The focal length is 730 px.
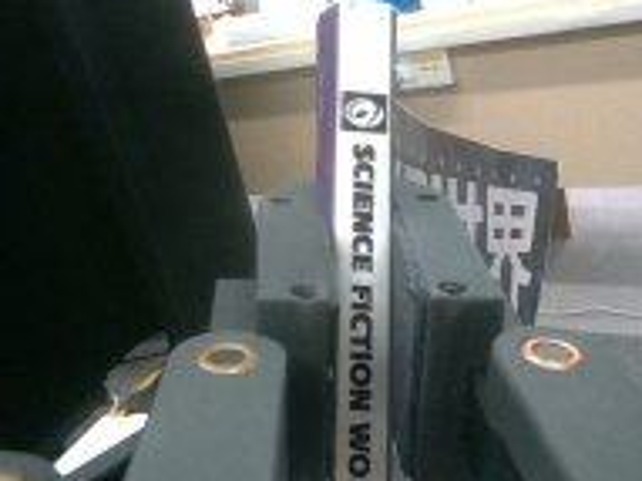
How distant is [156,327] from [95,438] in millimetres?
1214

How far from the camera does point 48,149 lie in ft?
4.908

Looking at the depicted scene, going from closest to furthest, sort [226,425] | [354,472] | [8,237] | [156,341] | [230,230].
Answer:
1. [226,425]
2. [354,472]
3. [8,237]
4. [230,230]
5. [156,341]

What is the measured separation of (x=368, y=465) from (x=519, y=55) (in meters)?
1.480

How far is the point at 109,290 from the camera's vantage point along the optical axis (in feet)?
5.546

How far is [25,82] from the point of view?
1431mm

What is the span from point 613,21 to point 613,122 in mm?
204

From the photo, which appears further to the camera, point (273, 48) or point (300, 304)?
point (273, 48)

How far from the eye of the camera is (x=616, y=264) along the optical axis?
1.880 meters

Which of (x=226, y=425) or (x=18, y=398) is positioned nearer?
(x=226, y=425)

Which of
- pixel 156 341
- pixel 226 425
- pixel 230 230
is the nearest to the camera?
pixel 226 425

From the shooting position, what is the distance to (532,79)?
4.841 feet

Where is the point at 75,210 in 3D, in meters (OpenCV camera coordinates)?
(-0.539, -0.067, 1.576)

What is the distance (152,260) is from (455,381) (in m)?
1.619

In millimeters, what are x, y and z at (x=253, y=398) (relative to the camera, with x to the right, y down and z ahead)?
(-6, 14, 65)

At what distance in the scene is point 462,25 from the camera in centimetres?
146.7

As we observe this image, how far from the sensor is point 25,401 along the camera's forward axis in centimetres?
152.1

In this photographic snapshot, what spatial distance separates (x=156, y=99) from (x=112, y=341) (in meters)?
0.598

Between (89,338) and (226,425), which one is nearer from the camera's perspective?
(226,425)

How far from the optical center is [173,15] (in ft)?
4.571

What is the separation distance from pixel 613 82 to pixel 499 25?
0.796 feet

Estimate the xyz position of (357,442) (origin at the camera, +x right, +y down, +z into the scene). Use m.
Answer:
(0.004, 0.025, 0.092)

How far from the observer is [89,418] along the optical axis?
1.682 metres
